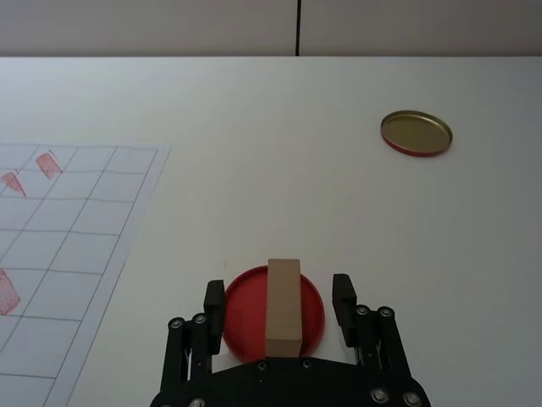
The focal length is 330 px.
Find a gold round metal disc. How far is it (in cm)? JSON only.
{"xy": [417, 133], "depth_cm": 30.3}
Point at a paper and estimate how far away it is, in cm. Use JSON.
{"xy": [74, 203], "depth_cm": 26.9}
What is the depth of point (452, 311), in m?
0.208
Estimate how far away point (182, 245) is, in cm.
24.2
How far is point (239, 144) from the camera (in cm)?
30.2
